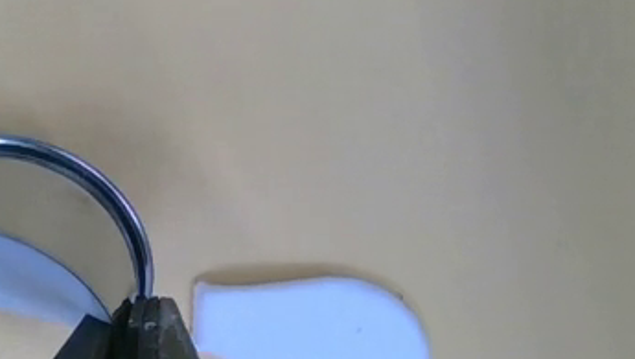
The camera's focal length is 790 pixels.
> Ranking the surface at (597, 330) and the surface at (232, 181) by distance from the camera, which comes out farther?
The surface at (597, 330).
> Would you say the surface at (69, 159) sits under 20 cm away from the camera? Yes or no?
Yes.
> depth from camera for the surface at (431, 253)
Looks like 21.5 cm.
> From this vantage point, how far off is the surface at (57, 234)?
The surface at (57, 234) sits about 14.0 cm away.
> What's the camera's distance to the surface at (221, 67)?
The camera is 18.6 cm from the surface at (221, 67).
> Looking at this photo, what's the depth of the surface at (381, 251)?
About 21.1 cm.
